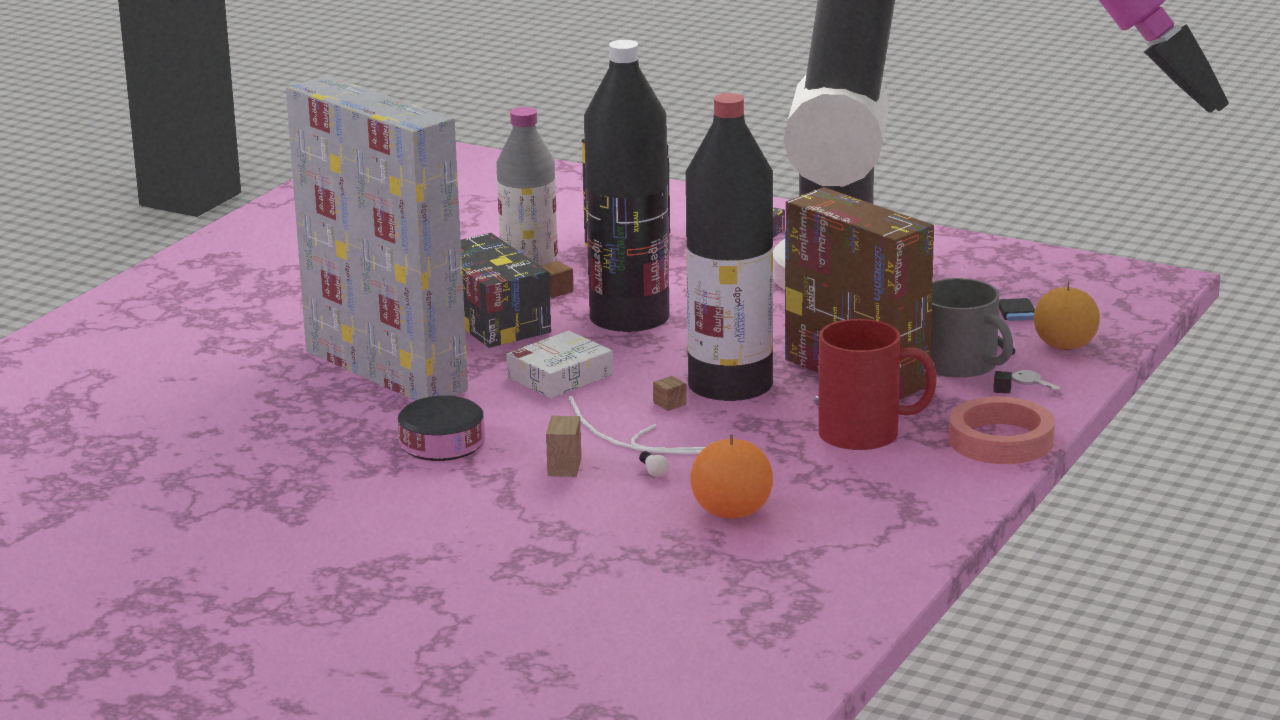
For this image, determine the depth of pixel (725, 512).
2.50 meters
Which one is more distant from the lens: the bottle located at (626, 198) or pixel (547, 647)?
The bottle located at (626, 198)
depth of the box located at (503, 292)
2.88 meters
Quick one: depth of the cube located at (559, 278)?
3.01 meters
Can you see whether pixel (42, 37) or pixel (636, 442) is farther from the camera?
Pixel (42, 37)
